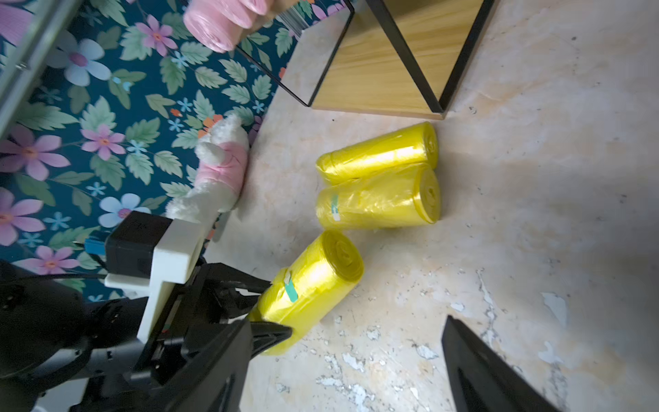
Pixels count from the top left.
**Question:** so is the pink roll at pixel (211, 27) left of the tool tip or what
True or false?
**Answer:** True.

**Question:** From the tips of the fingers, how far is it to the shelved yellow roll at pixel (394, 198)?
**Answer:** Approx. 5.2 inches.

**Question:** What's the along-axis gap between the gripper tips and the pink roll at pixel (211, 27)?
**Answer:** Approx. 9.5 inches.

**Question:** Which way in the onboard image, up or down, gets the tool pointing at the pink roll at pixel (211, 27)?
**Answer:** Up.

